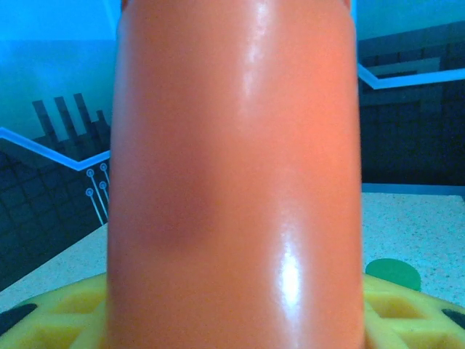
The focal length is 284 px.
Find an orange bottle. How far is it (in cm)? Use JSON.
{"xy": [232, 175], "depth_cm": 4.7}
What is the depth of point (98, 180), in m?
0.65
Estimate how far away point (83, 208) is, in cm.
61.9
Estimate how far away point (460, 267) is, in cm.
35.4
